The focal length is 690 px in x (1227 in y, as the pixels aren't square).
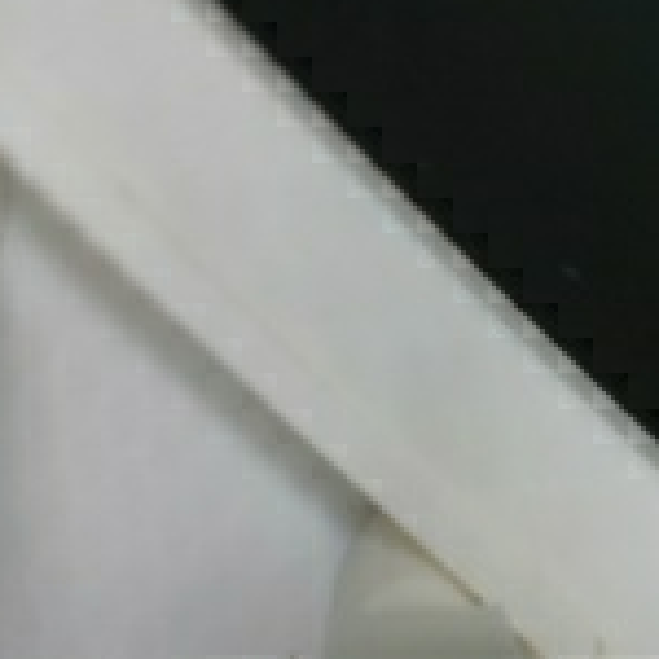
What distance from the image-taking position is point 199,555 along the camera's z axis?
0.155 meters

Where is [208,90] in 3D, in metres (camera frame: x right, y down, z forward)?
(-0.020, -0.022, 0.117)

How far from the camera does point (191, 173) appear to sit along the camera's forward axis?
0.391 ft

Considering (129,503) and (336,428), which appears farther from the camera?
(129,503)

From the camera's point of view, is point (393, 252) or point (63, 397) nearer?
point (393, 252)

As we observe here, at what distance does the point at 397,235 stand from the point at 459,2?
3.8cm

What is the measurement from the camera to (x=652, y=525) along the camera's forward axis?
11.8cm

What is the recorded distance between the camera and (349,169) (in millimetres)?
117

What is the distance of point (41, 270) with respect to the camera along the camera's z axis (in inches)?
5.94

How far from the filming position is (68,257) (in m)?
0.150

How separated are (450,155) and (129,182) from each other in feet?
0.204

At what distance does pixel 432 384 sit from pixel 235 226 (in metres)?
0.037

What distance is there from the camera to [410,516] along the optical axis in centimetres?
12.2

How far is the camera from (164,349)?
0.494 ft

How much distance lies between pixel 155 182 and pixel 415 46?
5.4cm

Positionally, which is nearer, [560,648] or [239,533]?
[560,648]

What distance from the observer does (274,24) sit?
0.142 meters

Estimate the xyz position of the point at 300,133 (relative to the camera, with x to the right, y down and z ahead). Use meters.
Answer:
(-0.005, -0.018, 0.117)

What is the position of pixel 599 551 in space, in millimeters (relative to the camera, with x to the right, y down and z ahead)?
(48, 22, 119)

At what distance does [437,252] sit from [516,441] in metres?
0.023
